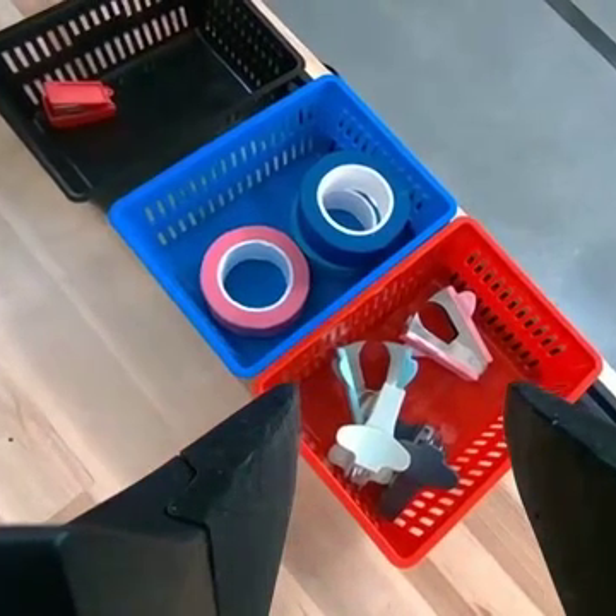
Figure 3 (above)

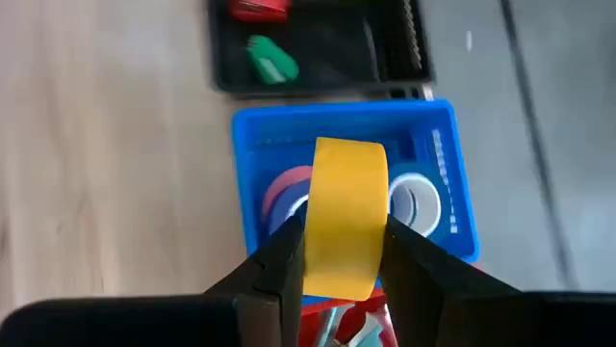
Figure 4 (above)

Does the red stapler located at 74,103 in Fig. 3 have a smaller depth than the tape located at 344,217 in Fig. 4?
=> no
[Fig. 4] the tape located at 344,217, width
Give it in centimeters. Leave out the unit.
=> 2.3
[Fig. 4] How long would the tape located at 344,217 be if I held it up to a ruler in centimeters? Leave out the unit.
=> 5.2
